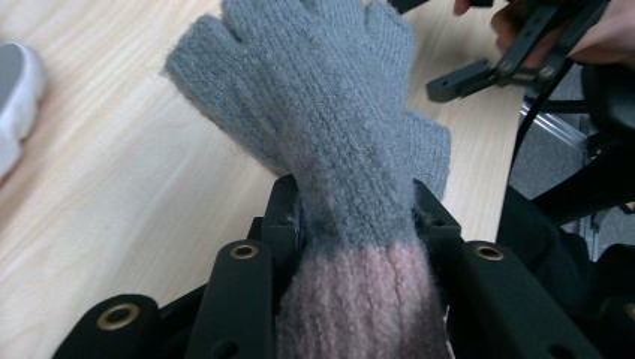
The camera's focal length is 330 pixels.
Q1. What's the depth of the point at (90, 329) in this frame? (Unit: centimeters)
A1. 5.3 centimeters

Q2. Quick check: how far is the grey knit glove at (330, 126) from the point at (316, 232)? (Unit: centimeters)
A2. 2.8 centimeters

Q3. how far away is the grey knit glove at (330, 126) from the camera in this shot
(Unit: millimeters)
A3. 87 millimeters

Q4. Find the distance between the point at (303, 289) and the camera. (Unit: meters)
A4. 0.075 meters

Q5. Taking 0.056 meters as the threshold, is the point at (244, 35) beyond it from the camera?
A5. Yes

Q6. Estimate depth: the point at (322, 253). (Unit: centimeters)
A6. 7.8 centimeters

